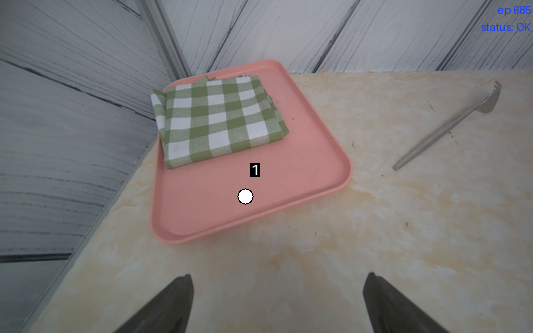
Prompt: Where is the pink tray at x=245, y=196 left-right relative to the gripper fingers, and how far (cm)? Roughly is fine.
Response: Something like 3 centimeters to the left.

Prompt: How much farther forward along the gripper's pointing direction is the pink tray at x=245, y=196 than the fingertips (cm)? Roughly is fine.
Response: Roughly 11 centimeters.

